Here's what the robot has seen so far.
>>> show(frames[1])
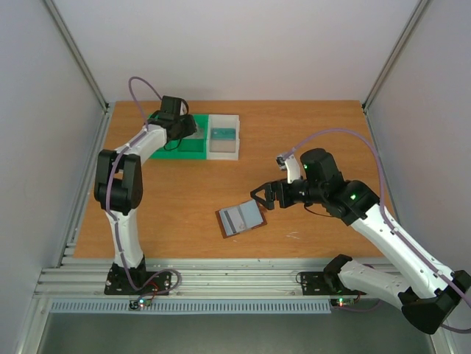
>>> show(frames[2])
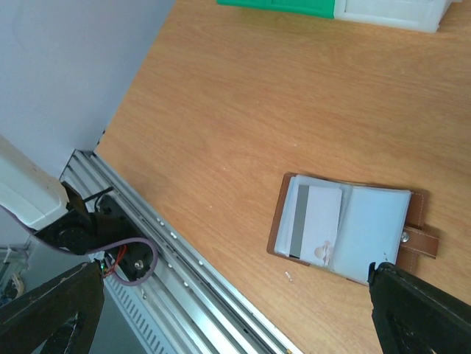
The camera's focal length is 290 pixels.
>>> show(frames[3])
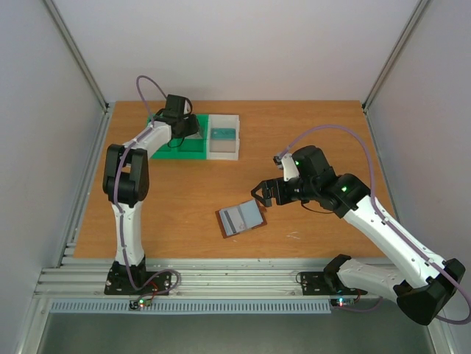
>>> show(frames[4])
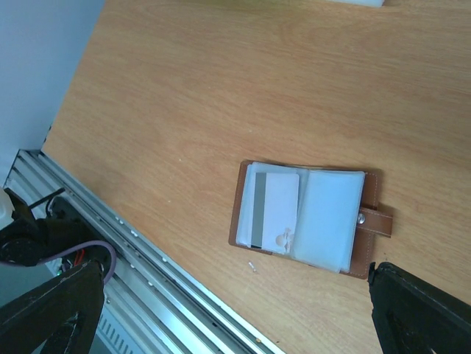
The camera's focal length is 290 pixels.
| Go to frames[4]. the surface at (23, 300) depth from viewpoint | 2.6 inches. |
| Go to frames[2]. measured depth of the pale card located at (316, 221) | 12.9 inches. |
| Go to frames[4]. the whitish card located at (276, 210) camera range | 12.6 inches. |
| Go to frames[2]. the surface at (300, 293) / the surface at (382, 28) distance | 13.2 inches. |
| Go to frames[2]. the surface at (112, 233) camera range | 18.8 inches. |
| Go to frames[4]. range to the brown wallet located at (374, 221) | 10.5 inches. |
